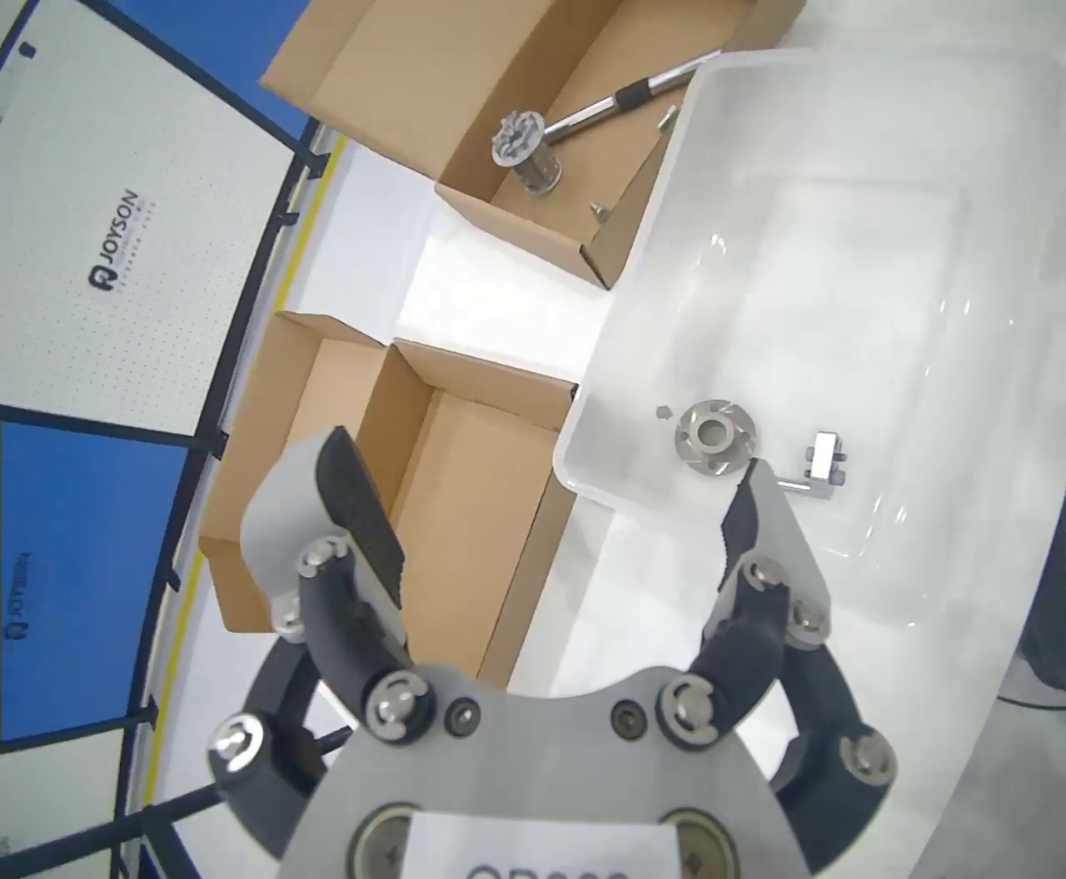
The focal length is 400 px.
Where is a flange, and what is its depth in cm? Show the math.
Position in the image: (715, 433)
Edges: (715, 399), (715, 476)
Span in pixels = 476 − 399 = 77 px
Actual span ≈ 5.5 cm
Depth = focal length × actual span / span in pixels = 400 × 5.5 / 77 = 28.6 cm
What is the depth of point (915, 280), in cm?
24.3
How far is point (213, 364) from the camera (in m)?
1.71
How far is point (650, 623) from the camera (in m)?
0.29
